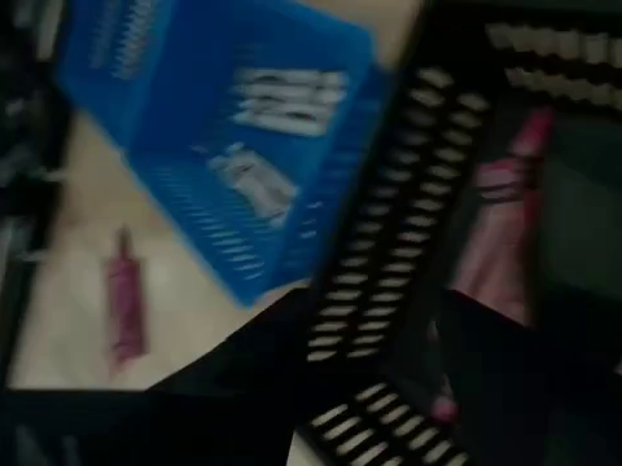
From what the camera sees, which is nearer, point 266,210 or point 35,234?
point 266,210

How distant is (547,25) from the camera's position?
0.10 metres

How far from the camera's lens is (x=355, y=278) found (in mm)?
153

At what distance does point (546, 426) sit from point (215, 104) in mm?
251

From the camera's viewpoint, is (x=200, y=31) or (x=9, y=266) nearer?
(x=200, y=31)

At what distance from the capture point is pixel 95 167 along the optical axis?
43.9cm

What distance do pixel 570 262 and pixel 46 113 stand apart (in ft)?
1.76

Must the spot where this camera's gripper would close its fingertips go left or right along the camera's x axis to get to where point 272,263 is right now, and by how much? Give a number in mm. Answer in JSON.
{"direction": "left", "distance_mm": 32}

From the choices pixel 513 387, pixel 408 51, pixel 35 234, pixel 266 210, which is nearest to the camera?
pixel 513 387

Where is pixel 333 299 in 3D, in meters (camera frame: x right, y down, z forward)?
(0.008, 0.024, 0.152)

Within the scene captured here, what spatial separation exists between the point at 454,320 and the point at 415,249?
0.241ft

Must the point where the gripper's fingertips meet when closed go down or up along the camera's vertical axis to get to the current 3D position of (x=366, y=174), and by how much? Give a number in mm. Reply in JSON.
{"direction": "up", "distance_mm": 39}

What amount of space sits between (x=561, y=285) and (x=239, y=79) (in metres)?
0.21

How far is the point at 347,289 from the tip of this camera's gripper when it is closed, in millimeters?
45

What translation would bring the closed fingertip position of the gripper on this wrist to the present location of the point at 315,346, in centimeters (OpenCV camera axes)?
(-1.6, 2.3, 4.9)

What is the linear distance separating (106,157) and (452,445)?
397mm

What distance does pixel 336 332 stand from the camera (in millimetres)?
160

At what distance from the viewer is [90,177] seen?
446mm

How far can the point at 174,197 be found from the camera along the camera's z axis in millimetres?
227

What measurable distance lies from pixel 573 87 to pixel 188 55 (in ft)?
0.66

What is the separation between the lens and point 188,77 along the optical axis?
25.1cm

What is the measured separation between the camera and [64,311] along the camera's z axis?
475 mm

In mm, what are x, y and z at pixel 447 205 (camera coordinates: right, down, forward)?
(54, -11, 161)

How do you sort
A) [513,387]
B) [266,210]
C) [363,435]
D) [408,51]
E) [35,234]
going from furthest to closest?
[35,234] > [266,210] > [363,435] > [408,51] > [513,387]

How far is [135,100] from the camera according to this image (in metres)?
0.25

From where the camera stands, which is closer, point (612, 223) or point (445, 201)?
point (612, 223)

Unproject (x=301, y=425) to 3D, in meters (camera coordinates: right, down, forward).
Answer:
(-0.003, 0.068, 0.149)
